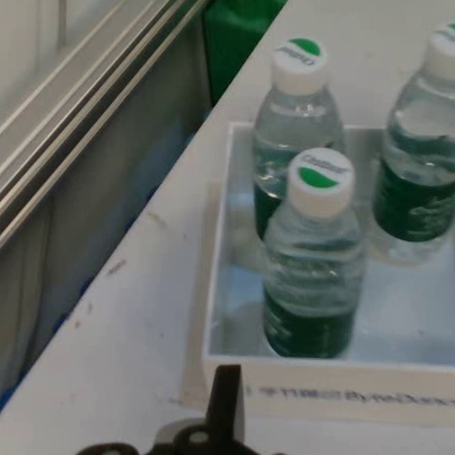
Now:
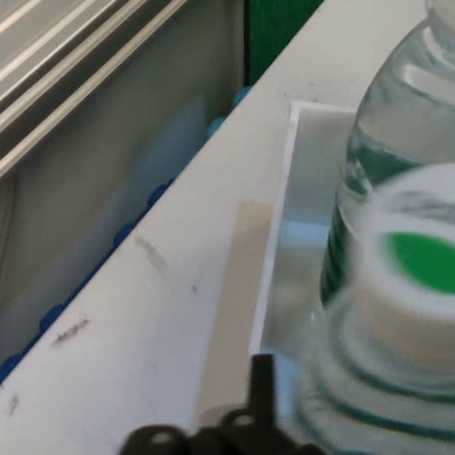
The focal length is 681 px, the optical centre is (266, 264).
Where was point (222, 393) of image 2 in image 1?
[207, 292]
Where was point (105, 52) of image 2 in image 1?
[110, 96]
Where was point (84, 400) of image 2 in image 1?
[128, 302]
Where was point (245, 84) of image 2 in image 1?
[211, 103]
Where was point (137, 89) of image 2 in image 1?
[129, 118]
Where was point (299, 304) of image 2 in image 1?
[245, 241]
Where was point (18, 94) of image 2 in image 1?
[58, 130]
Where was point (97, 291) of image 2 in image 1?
[128, 244]
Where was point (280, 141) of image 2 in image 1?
[231, 145]
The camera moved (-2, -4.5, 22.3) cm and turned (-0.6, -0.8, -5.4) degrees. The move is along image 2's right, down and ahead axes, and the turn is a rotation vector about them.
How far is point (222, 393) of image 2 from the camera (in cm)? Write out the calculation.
Same point in image 1: (207, 292)
Lens distortion: small
Corrected for the turn = (207, 292) rotated by (0.6, 0.8, 5.4) degrees = (215, 280)
Parallax in y = 280 − 393 = -113 px
Pixels from centre = 280 − 264 = 16 px
Depth = (focal length × move down − pixels from centre × move ahead) ÷ parallax = (681 × (-4.5) − 16 × 22.3) ÷ (-113) = (-3064.5 − 356.8) ÷ (-113) = -3421.3 ÷ (-113) = 30.3 cm
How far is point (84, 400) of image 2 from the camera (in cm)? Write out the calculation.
Same point in image 1: (128, 302)
Lens distortion: small
Corrected for the turn = (128, 302) rotated by (0.6, 0.8, 5.4) degrees = (135, 282)
Parallax in y = 282 − 400 = -118 px
Pixels from centre = 282 − 264 = 18 px
Depth = (focal length × move down − pixels from centre × move ahead) ÷ parallax = (681 × (-4.5) − 18 × 22.3) ÷ (-118) = (-3064.5 − 401.4) ÷ (-118) = -3465.9 ÷ (-118) = 29.4 cm
